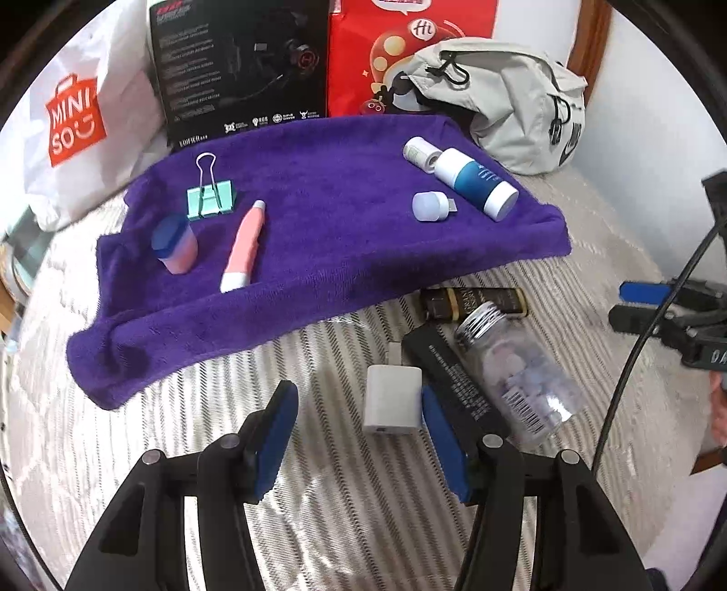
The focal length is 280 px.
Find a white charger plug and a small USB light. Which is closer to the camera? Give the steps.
White charger plug: pixel (393, 400), depth: about 11.6 cm
Small USB light: pixel (431, 207), depth: about 19.1 cm
Comparison: 11.6 < 19.1
Closer: white charger plug
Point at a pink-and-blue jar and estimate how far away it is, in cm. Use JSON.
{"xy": [175, 245], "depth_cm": 14.6}
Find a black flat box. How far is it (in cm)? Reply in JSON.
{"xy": [454, 386], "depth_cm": 13.5}
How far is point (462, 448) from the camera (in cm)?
7.2
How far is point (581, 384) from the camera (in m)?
0.148
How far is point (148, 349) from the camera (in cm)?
12.0
